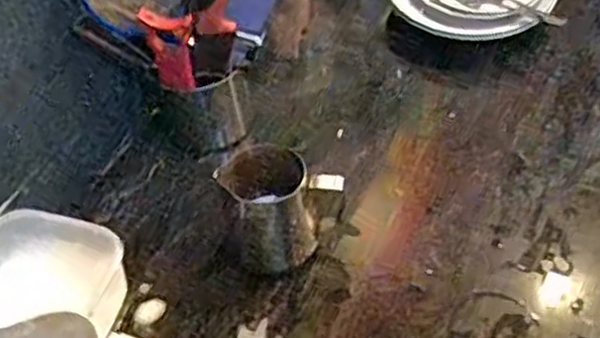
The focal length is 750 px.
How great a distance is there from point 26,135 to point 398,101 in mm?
425

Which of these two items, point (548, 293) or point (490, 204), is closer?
point (548, 293)

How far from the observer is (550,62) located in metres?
1.01

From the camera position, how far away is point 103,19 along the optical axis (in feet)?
2.52

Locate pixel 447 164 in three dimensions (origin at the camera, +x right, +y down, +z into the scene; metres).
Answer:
(0.170, -0.006, 0.857)

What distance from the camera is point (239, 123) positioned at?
2.861 ft

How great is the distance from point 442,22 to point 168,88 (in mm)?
369

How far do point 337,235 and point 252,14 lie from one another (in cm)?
24.8

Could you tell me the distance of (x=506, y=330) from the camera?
707 mm

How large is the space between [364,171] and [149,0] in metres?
0.30

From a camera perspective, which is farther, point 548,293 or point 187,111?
point 187,111

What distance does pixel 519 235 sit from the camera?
78.2cm

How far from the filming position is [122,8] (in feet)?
2.53

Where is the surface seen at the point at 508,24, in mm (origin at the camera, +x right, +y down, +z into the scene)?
(269, -186, 955)

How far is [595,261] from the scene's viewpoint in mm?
757

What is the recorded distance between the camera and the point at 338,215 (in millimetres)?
764

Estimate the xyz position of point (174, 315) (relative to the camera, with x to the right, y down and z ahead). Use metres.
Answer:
(-0.127, 0.150, 0.779)

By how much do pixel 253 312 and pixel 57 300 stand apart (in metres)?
0.19

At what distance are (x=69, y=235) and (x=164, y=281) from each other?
0.359ft

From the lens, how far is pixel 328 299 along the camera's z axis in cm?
75.5
